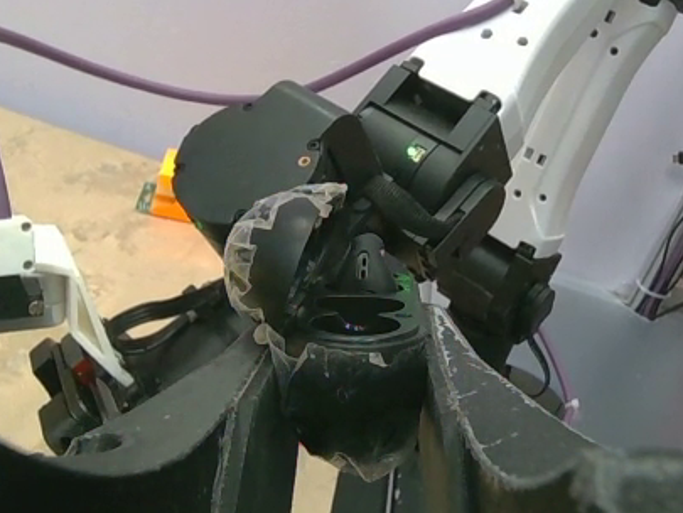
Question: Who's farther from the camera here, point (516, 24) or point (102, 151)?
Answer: Point (102, 151).

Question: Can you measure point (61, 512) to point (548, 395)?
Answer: About 57.1 cm apart.

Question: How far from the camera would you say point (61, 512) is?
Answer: It's about 4.5 cm away.

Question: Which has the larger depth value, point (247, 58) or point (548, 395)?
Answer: Probably point (247, 58).

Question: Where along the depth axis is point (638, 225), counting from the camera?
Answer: 77.8 cm from the camera.

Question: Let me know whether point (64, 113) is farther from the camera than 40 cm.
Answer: Yes

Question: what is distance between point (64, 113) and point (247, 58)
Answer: About 24.6 cm, straight-line.

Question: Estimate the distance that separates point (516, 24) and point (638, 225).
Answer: Best guess: 54.4 cm.

